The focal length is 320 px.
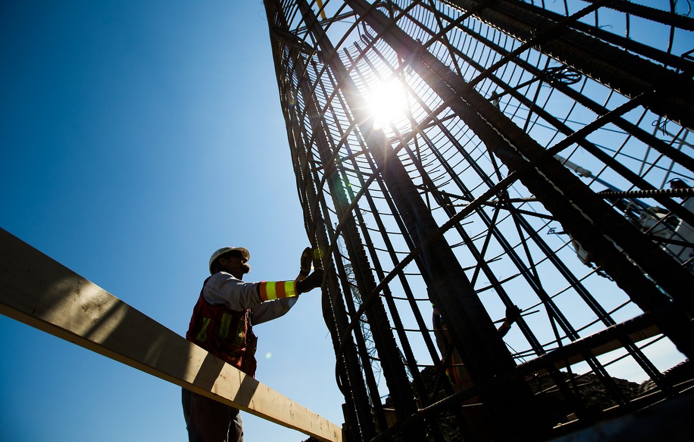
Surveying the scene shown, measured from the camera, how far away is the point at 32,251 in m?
1.54

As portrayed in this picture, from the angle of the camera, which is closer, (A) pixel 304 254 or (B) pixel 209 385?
(B) pixel 209 385

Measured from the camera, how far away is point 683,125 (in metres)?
3.07

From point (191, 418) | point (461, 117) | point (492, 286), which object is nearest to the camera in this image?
point (191, 418)

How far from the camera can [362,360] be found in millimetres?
3562

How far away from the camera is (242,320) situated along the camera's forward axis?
145 inches

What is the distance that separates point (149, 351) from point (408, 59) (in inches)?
185

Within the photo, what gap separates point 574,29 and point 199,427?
25.4ft

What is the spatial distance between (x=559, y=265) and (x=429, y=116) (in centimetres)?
494

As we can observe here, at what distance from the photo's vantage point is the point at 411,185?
11.5 feet

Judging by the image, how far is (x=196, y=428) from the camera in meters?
3.19

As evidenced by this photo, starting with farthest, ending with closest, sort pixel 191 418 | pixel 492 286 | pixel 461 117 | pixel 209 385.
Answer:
pixel 492 286 → pixel 461 117 → pixel 191 418 → pixel 209 385

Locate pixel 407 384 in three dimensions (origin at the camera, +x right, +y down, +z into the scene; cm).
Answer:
(56, 148, 292)

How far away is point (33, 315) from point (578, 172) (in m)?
31.3

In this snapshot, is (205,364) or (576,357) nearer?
(205,364)

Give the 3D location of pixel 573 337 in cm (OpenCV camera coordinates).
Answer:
(384, 197, 543)

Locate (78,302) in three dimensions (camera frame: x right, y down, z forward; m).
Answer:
(-1.40, 0.43, 1.68)

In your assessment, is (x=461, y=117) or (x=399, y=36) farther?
(x=399, y=36)

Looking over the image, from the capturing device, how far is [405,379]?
298 cm

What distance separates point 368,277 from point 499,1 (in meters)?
5.67

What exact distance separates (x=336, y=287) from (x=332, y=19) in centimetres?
425

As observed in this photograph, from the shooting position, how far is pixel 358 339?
3.71 meters

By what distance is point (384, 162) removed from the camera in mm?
3756
